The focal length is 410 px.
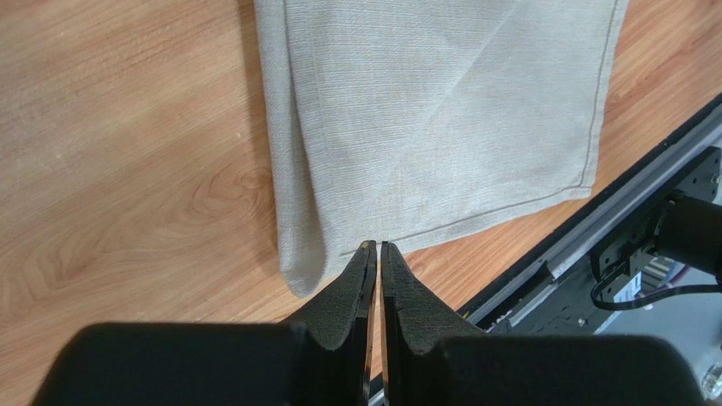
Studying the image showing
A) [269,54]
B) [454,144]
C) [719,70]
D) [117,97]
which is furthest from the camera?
[719,70]

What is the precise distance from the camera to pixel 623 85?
307 mm

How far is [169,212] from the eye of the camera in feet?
0.597

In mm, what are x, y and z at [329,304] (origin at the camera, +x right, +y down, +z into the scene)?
(-7, 22, 87)

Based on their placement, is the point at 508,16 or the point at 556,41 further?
the point at 556,41

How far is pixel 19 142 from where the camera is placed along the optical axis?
0.494ft

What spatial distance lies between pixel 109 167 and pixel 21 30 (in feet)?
0.171

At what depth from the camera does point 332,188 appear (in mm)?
216

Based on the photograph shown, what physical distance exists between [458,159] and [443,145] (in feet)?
0.052

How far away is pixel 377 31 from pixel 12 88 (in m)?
0.147

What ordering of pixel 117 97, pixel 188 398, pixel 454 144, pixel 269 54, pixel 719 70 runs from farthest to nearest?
pixel 719 70 → pixel 454 144 → pixel 269 54 → pixel 117 97 → pixel 188 398

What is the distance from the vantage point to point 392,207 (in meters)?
0.238

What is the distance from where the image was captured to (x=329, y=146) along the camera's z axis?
8.16 inches

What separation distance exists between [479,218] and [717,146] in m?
0.339

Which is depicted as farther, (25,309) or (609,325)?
(609,325)

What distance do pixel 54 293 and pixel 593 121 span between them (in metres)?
0.341

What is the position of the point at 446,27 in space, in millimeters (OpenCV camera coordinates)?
(46, -95, 216)

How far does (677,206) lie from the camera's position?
1.201 ft

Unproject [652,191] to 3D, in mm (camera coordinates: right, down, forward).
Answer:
(281, -11, 375)

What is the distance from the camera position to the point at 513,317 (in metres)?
0.331

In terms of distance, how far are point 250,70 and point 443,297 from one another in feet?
0.642

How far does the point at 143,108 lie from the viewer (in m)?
0.165

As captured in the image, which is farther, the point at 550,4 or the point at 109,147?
the point at 550,4
